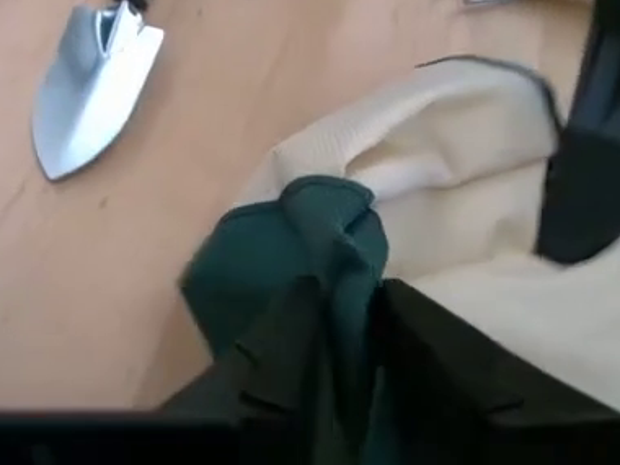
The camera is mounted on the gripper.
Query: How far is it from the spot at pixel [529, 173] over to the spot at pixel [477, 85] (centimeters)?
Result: 3.1 cm
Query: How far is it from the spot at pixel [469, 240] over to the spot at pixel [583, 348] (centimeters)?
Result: 4.1 cm
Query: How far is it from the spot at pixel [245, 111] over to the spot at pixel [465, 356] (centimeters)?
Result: 15.8 cm
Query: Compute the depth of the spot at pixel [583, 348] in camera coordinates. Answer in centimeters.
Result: 13.7 cm
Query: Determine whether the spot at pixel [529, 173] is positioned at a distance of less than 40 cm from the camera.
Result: yes
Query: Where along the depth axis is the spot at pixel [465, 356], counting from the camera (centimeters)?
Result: 7.2 cm
